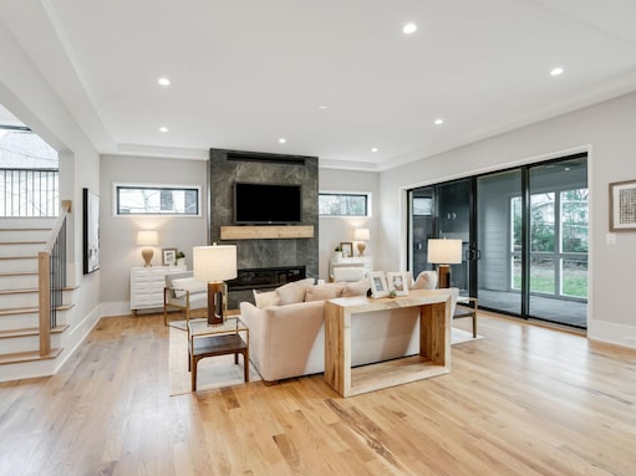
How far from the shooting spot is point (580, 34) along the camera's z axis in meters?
3.10

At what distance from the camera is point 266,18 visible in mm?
2716

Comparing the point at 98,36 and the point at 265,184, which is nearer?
the point at 98,36

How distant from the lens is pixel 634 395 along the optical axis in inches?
113

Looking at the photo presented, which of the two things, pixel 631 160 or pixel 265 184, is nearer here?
pixel 631 160

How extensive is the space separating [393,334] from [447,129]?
148 inches

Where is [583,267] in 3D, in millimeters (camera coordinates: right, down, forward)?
(3608, 419, 4867)

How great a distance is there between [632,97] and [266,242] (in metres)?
5.65

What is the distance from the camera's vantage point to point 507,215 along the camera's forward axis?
5.81m

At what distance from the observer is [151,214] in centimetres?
640

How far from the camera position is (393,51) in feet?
10.7

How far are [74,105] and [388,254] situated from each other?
644 centimetres

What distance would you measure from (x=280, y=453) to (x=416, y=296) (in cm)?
183

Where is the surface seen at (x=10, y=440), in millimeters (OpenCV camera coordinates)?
(-1998, 1318, 2082)

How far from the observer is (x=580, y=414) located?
2.56 metres

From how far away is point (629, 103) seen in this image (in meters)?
4.16

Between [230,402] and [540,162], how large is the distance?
522 cm

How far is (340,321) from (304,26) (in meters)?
2.44

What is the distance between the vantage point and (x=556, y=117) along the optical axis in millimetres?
4842

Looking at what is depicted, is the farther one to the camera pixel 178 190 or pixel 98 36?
pixel 178 190

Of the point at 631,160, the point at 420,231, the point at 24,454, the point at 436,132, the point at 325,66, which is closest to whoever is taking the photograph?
the point at 24,454

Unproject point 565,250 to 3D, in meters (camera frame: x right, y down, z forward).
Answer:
(3.50, 0.19, 5.04)

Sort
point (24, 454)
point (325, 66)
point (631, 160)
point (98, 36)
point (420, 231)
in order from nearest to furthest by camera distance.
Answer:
1. point (24, 454)
2. point (98, 36)
3. point (325, 66)
4. point (631, 160)
5. point (420, 231)
